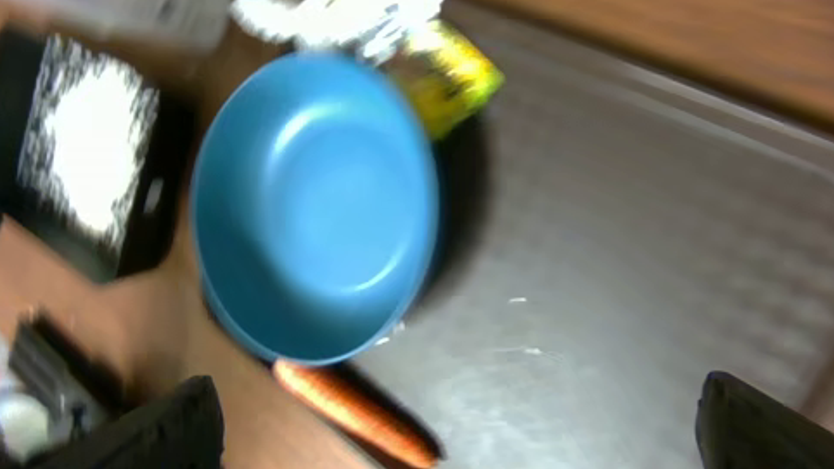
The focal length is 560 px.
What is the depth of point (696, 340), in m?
0.304
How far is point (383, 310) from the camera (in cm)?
37.0
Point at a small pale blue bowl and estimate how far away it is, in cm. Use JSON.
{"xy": [315, 192], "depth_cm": 41.6}
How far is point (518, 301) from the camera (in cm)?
35.0
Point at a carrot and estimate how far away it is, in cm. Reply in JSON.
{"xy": [331, 395], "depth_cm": 38.4}
